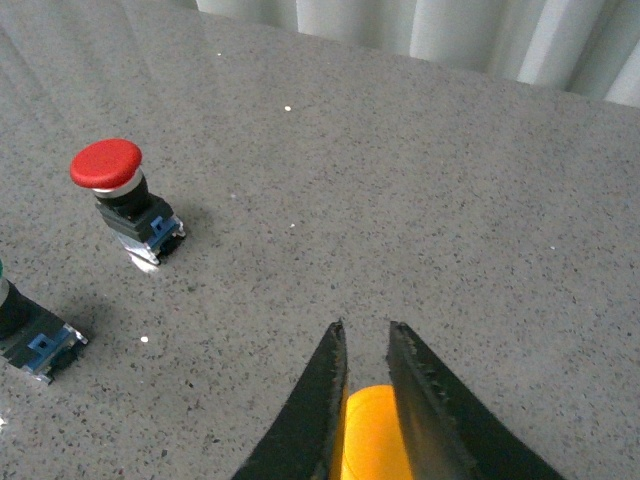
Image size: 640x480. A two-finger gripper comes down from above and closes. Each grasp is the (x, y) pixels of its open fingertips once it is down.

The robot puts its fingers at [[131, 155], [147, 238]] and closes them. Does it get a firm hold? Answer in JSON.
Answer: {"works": true}

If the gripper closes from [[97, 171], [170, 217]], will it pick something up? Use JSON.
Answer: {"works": true}

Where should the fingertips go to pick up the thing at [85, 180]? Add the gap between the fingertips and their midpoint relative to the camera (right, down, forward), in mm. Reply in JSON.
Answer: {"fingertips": [[76, 220], [172, 174]], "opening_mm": 60, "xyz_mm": [-117, -29, 238]}

